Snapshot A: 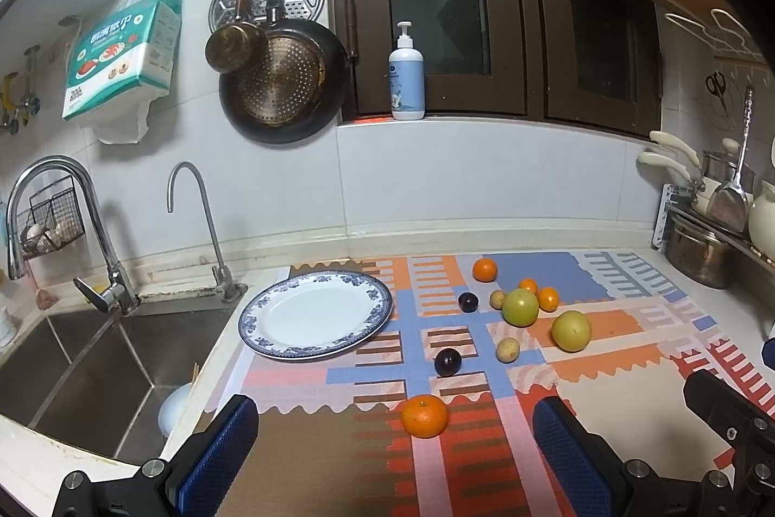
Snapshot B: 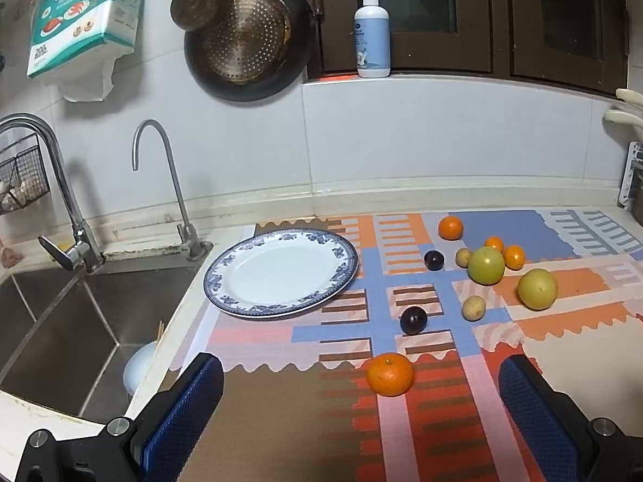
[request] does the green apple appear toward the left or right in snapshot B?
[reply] Right
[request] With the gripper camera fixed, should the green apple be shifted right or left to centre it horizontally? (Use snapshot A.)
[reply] Left
